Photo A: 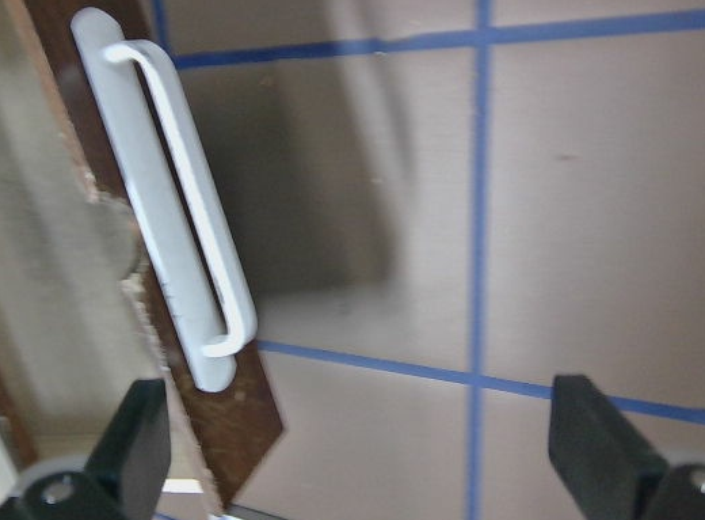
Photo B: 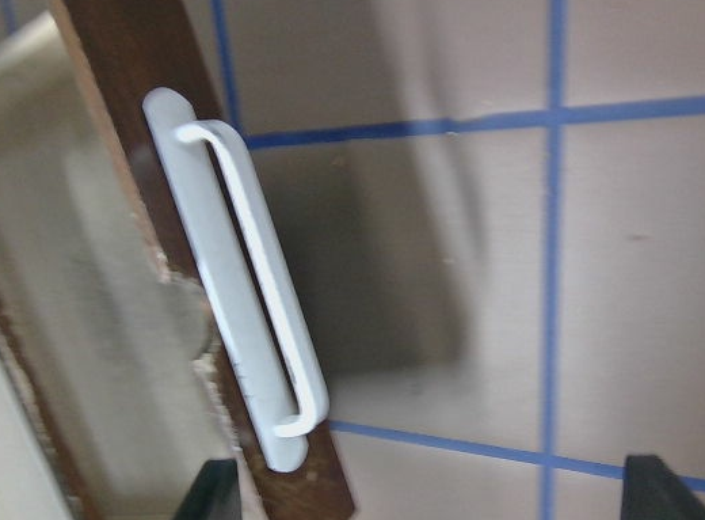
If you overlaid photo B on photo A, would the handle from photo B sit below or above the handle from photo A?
below
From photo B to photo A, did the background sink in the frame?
no
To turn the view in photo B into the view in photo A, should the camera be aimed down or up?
down
